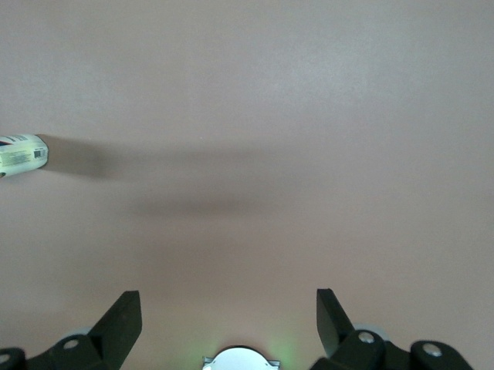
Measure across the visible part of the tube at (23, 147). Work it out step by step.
Actual span ≈ 7.2 cm
Opposite edges: (22, 134), (25, 171)
Span in the image = √((25 − 22)² + (171 − 134)²) = 37 px
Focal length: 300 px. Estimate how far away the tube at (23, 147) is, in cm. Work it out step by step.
Distance from the camera = focal length × actual span / span in the image = 300 × 7.2 / 37 = 58.4 cm
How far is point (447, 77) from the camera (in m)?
0.527
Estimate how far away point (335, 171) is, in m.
0.584
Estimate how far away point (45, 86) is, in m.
0.580
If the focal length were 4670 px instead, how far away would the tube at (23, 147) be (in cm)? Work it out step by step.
Distance from the camera = focal length × actual span / span in the image = 4670 × 7.2 / 37 = 908.8 cm
